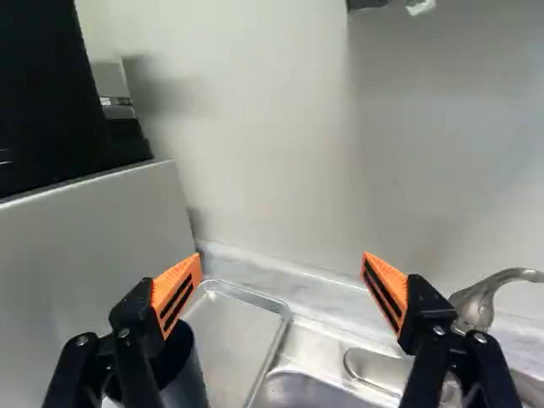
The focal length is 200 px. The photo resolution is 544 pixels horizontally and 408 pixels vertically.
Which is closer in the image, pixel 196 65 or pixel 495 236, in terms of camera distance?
pixel 495 236

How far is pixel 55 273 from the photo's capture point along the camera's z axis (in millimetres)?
240

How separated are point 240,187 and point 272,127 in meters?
0.139

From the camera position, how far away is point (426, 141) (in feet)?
0.932

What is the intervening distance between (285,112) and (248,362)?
437 millimetres

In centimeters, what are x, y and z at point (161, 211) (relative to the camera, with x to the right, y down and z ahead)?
(-21.3, 0.0, 36.5)

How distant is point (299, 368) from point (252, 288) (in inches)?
7.81

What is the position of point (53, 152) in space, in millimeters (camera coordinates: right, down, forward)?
(-278, -72, 243)

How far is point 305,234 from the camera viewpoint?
41.8cm

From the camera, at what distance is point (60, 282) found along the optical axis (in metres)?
0.247

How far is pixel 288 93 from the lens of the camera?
0.326 meters

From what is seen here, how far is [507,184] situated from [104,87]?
58.8 cm

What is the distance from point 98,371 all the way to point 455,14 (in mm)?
447

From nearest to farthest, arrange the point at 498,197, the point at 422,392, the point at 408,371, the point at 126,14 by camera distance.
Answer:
the point at 422,392 → the point at 498,197 → the point at 408,371 → the point at 126,14

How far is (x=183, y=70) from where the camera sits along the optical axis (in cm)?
37.7

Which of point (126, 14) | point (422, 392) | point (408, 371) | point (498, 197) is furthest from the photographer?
point (126, 14)

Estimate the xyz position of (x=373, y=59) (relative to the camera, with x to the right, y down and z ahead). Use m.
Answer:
(0.126, -0.204, 0.270)

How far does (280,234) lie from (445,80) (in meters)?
0.355

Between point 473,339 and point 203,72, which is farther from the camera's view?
point 203,72

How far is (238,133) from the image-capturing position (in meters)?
0.385

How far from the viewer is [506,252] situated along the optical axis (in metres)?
0.299

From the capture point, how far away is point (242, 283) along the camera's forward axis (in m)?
0.506
